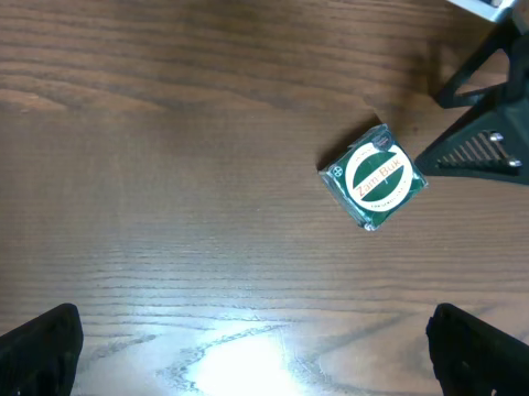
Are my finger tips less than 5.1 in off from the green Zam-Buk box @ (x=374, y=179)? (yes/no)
no
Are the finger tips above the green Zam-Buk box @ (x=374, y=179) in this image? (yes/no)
no
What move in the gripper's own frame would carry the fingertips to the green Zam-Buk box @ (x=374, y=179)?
3.8 in right, 1.5 in down, 7.5 in forward
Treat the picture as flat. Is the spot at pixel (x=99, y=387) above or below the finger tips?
below
